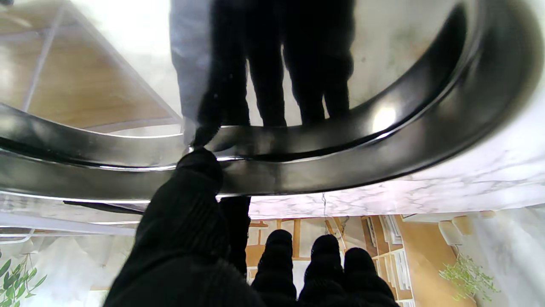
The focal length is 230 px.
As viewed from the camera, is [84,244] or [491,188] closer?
[491,188]

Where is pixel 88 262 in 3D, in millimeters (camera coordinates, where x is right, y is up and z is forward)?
(-529, -292, 680)

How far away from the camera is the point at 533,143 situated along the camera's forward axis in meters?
0.12

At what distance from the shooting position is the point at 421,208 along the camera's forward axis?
352mm

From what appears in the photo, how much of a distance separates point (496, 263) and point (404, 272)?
27.6 cm

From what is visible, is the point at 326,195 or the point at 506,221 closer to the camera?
the point at 326,195

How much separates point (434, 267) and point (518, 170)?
1.980 ft

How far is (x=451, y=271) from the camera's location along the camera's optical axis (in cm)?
62.9

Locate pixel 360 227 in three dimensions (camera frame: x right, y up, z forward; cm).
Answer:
(27.4, -18.8, 68.3)

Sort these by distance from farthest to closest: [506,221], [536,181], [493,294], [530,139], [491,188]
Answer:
1. [506,221]
2. [493,294]
3. [491,188]
4. [536,181]
5. [530,139]

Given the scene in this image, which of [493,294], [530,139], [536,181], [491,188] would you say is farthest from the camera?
[493,294]

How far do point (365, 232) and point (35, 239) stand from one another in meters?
1.02

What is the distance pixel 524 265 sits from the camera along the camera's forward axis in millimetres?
638

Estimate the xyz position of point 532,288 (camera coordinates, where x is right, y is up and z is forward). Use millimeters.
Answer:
(725, -340, 615)

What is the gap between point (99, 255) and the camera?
2.251ft

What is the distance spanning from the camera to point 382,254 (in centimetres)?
65.1

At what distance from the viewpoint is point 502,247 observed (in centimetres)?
66.9

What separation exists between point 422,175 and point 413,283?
61.1 cm

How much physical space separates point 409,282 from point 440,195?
503 millimetres

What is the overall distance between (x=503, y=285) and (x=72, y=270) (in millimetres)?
1217

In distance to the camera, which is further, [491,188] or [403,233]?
[403,233]

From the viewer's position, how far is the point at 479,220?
71.0cm

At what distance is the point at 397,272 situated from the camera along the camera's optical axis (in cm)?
63.5
